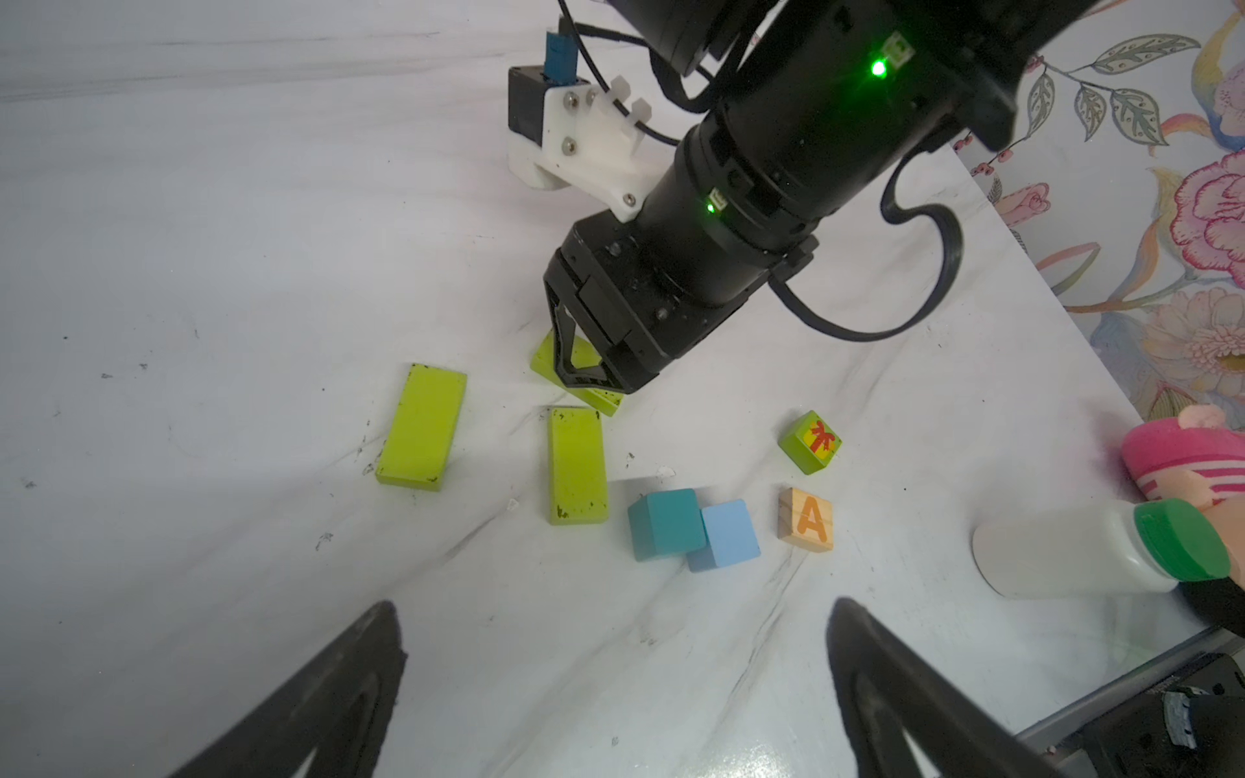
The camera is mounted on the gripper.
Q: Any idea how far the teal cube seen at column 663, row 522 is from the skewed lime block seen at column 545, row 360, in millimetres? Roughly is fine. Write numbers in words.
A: one hundred thirteen millimetres
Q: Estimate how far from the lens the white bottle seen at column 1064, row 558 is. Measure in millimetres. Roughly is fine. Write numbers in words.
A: two hundred seventy-four millimetres
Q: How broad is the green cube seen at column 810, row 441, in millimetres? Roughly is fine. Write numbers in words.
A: thirty-four millimetres
